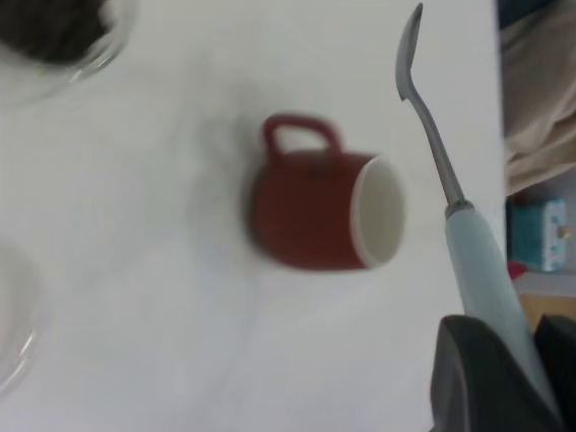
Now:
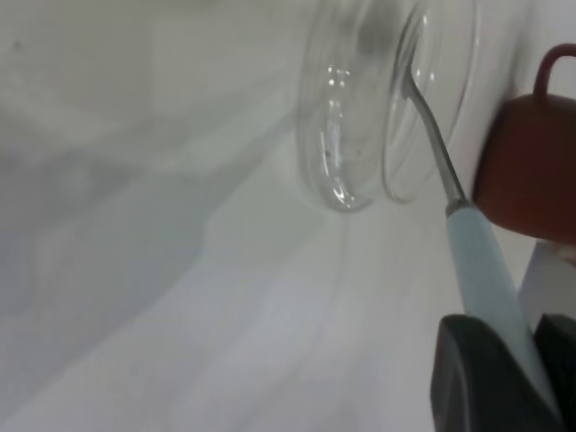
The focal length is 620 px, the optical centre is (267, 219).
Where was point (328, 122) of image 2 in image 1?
out of view
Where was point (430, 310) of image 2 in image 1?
[265, 363]
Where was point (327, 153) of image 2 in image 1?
out of view
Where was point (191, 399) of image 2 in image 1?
out of view
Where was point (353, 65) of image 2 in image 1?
out of view
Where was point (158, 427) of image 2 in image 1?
out of view
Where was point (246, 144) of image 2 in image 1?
out of view
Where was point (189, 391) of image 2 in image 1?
out of view
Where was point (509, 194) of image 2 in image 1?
[275, 253]
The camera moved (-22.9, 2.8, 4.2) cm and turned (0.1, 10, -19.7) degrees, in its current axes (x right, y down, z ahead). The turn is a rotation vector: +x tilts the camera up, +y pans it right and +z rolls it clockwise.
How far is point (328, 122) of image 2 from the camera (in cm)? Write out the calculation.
Same point in image 1: out of view, so can't triangulate
Estimated depth ≈ 19.6 cm
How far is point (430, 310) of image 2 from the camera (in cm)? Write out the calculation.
Same point in image 1: (265, 363)
Lens distortion: small
Without the rotation = (265, 363) rotated by (-0.1, -10, 19.7) degrees = (107, 339)
Parallax in x = 107 - 430 = -323 px
Pixels from centre = 107 - 267 = -160 px
Depth = (focal length * move right - pixels from centre * move ahead) / parallax = (620 * (-22.9) - (-160) * 4.2) / (-323) = (-14198 - (-672)) / (-323) = -13526 / (-323) = 41.9 cm
